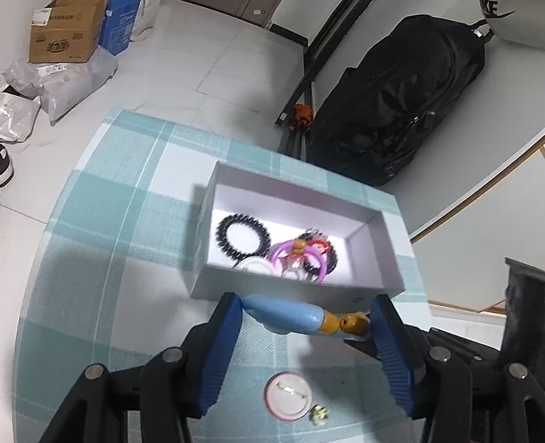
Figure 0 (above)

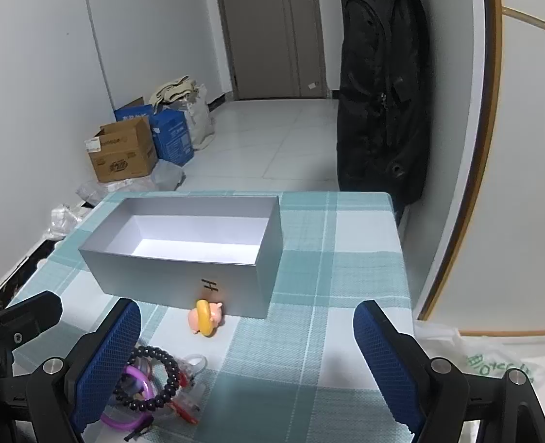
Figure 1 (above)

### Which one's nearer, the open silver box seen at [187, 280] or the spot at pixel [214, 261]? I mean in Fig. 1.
The open silver box seen at [187, 280] is nearer.

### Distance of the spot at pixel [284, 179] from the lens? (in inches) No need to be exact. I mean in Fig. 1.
51 in from the camera.

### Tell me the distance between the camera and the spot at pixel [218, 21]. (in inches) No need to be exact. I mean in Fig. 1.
Depth: 82 in.

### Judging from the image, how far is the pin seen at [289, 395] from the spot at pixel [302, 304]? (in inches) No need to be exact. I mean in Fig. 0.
About 5 in.

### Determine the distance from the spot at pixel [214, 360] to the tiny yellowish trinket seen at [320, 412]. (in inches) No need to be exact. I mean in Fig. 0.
Somewhere around 7 in.

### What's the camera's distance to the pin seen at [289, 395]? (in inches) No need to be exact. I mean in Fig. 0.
Close to 8 in.

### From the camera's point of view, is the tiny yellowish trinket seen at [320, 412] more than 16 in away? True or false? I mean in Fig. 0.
false

